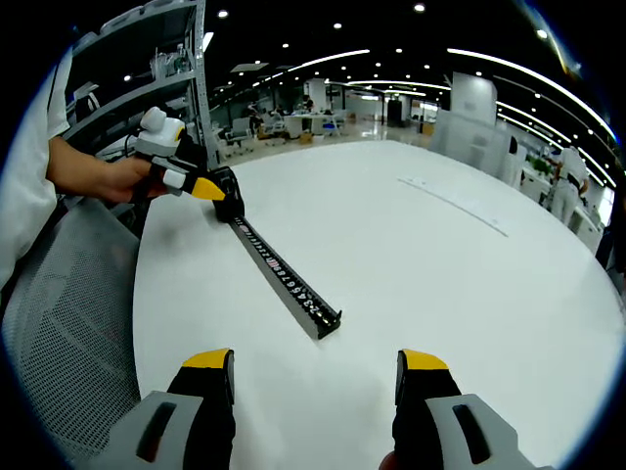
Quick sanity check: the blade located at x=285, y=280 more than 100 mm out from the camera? yep
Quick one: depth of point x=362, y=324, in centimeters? approx. 16.9 cm
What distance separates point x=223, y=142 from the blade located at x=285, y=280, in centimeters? approx. 538.5 cm
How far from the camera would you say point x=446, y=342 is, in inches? approx. 5.7 in
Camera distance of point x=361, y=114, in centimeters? approx. 490.2 cm
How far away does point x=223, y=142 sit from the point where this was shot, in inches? approx. 169.3 in
